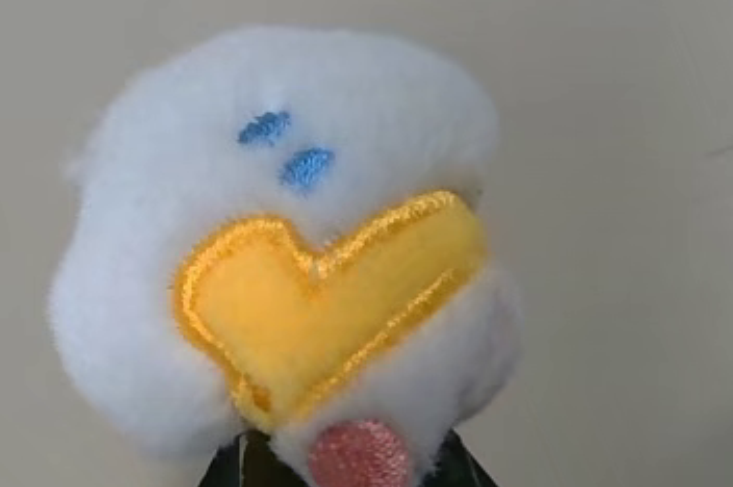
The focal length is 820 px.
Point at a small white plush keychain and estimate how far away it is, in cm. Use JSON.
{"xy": [280, 269], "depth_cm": 7.3}
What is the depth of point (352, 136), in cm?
7.5
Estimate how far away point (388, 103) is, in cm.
7.6
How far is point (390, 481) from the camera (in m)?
0.069
